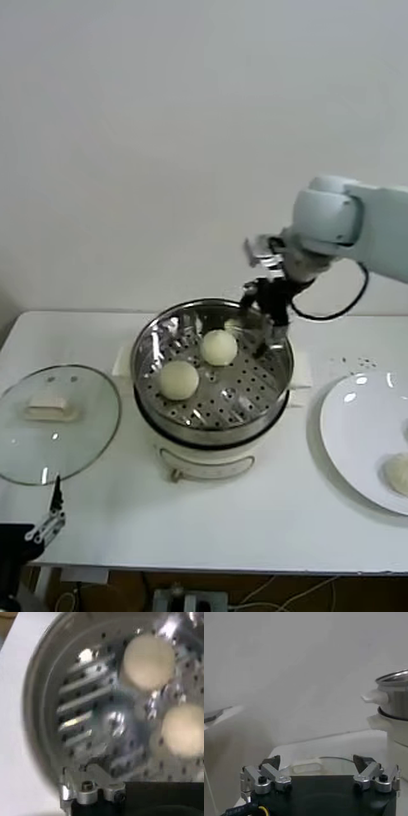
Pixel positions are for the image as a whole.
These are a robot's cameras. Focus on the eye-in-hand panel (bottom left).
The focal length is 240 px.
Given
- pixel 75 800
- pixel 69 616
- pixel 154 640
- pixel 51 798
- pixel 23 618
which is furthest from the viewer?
pixel 23 618

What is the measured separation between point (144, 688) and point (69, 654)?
0.12m

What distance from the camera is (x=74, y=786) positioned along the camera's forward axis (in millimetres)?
159

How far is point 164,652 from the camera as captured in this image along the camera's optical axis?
0.31 meters

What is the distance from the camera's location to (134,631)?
35.9cm

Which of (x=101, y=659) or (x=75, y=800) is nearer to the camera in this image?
(x=75, y=800)

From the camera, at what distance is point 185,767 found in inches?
13.24

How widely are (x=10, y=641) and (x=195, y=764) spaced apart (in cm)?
41.5

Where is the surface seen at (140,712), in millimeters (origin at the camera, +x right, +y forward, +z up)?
(56, 345, 3)

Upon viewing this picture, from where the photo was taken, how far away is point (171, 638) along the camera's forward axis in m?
0.36

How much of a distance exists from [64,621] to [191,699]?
204mm

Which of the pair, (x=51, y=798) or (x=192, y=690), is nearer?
(x=192, y=690)

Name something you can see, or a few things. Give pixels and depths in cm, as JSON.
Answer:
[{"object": "steamer", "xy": [144, 684], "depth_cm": 32.7}]

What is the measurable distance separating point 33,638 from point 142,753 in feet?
1.08

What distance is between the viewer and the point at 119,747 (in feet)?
1.11

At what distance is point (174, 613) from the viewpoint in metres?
0.33

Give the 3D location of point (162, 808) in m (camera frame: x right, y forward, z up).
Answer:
(0.034, 0.136, -0.053)

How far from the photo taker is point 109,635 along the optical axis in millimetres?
358
